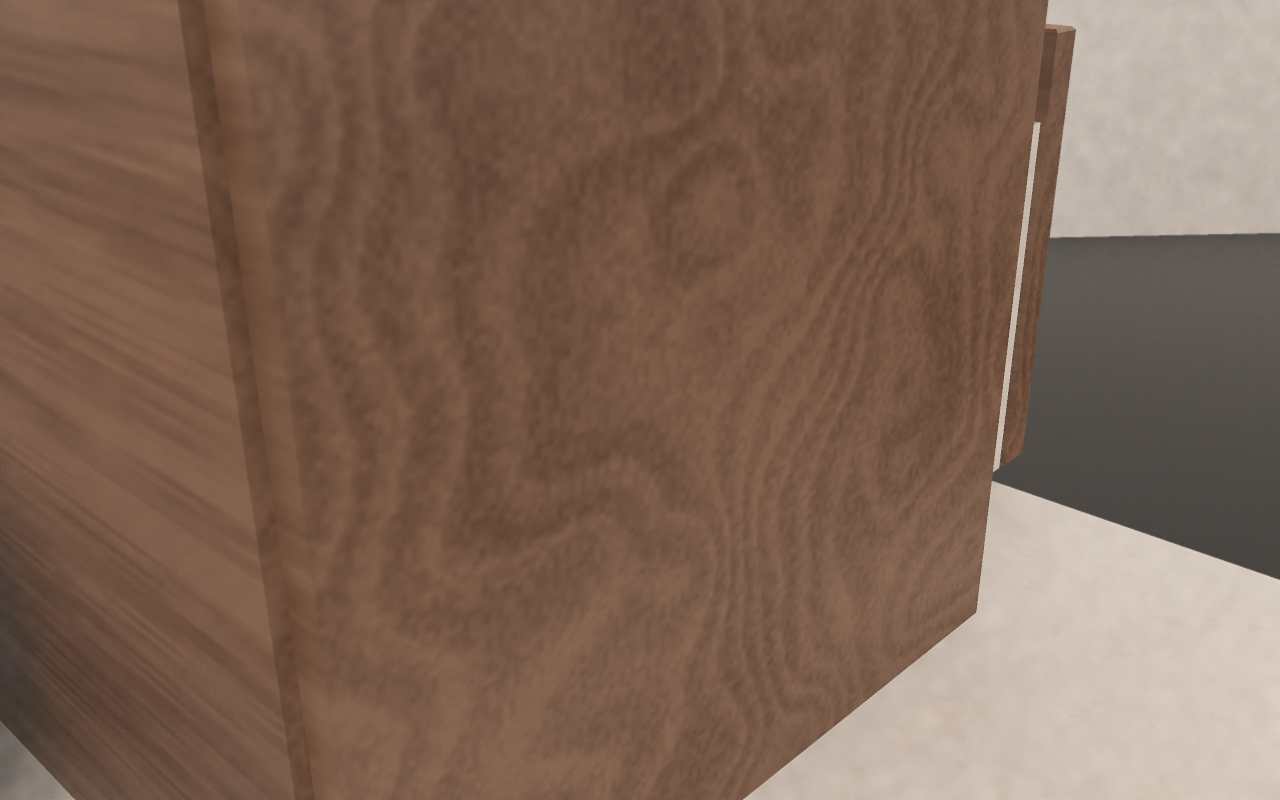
Query: Report the depth value at the point at (3, 400). [cm] Leave out the unit.
Result: 25.2
Query: Report the depth value at the point at (925, 552). [cm] Leave out the unit.
Result: 34.0
Query: Out of the point at (907, 559) and the point at (1094, 80), which is closer in?
Result: point at (907, 559)
Query: Which would the camera see as farther away: the point at (184, 435) or the point at (798, 735)?
Result: point at (798, 735)
Query: What's the range from the camera to the point at (1094, 484)? [cm] Leave out the unit.
Result: 237.0
